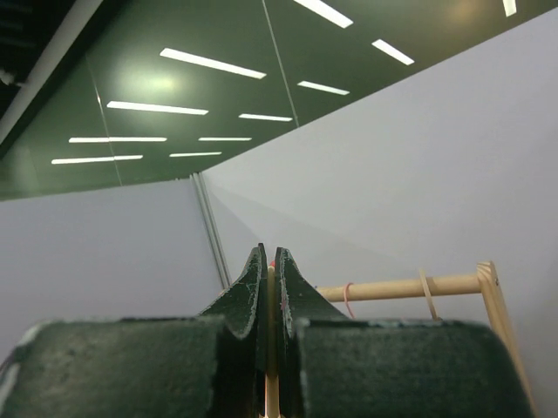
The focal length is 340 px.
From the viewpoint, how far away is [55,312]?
819 millimetres

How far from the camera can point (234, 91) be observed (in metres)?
1.55

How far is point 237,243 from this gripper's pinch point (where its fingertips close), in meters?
0.99

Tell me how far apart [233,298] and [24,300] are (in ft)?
3.00

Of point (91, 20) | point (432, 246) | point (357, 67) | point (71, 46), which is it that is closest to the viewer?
point (432, 246)

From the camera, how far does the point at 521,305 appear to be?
67.0cm

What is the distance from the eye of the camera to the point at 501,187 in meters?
0.66

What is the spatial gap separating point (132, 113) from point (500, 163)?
2055 millimetres

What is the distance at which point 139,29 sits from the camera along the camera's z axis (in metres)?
1.93

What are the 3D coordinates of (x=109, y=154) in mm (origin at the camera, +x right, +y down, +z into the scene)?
(-1170, -385, 2356)

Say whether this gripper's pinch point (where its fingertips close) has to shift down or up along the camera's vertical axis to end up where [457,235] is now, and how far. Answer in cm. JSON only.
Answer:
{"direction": "down", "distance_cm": 3.4}

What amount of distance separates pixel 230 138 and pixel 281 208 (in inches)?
28.53

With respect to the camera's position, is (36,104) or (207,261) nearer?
(207,261)

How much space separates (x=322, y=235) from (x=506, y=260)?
0.42 metres

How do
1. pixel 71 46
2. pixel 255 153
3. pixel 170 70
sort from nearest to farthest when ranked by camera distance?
pixel 255 153 → pixel 170 70 → pixel 71 46

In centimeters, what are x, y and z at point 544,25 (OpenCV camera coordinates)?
(46.6, -32.1, 59.0)

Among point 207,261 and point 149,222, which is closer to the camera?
point 149,222

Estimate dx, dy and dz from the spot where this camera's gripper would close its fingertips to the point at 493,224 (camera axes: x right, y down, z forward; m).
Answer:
(0.435, 0.008, 0.530)

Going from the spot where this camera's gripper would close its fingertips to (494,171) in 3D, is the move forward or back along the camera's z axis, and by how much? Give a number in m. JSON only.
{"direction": "forward", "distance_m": 0.517}

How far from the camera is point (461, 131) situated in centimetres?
69.0

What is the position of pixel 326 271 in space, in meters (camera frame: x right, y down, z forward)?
(0.133, 0.168, 0.928)

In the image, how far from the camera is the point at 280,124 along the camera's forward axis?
1.40 meters

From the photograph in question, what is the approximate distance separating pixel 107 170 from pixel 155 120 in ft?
2.27

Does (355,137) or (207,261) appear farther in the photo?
(207,261)

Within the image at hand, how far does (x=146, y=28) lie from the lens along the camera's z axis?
1.90 metres

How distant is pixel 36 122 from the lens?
2988 millimetres

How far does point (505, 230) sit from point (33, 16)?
2994mm
